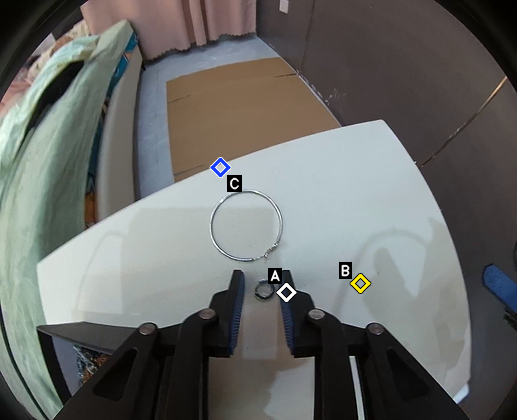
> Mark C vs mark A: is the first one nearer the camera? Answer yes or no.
no
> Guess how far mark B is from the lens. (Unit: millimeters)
125
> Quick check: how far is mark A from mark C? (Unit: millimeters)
104
